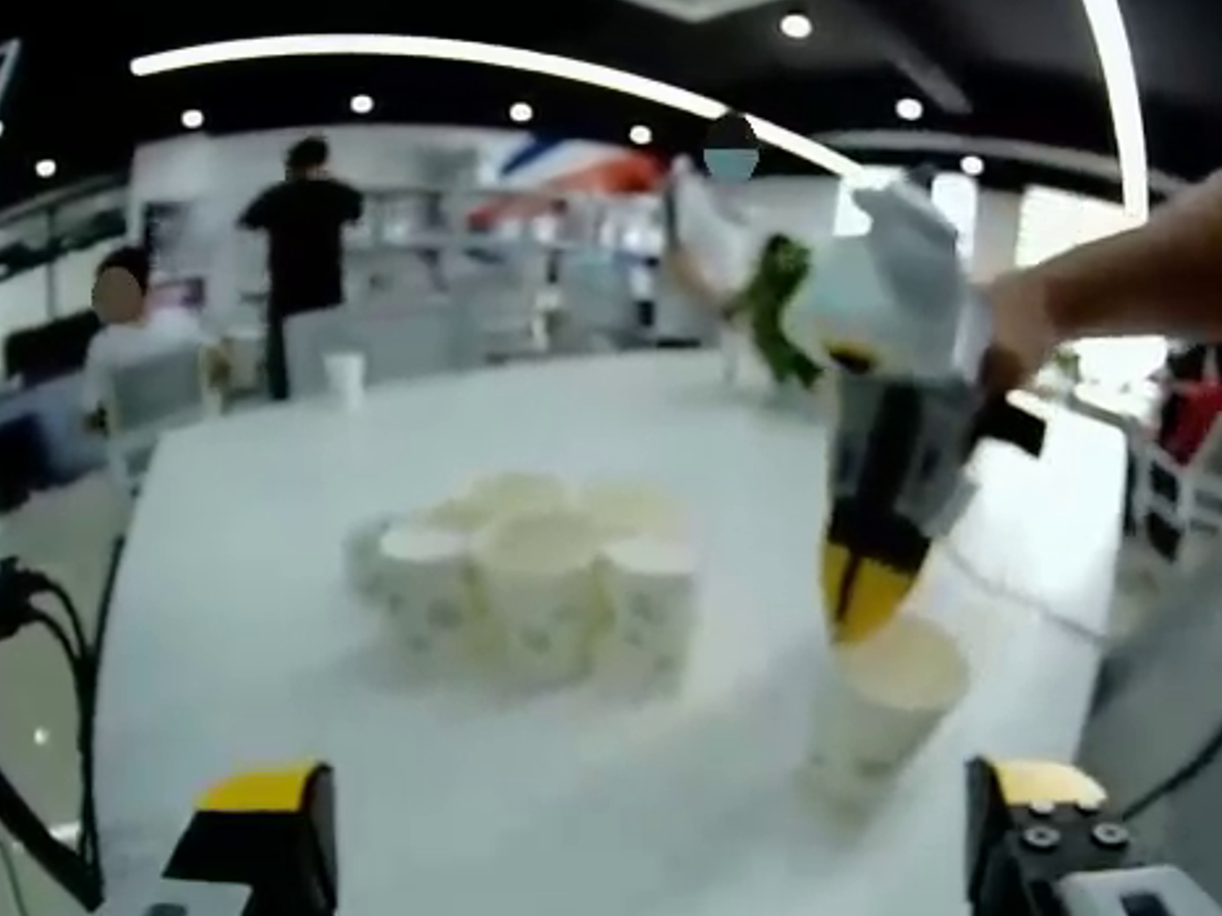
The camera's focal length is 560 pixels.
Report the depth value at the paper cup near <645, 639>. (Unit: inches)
About 11.8 inches
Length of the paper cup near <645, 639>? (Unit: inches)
About 3.6 inches
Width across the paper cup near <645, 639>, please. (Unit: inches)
About 1.9 inches
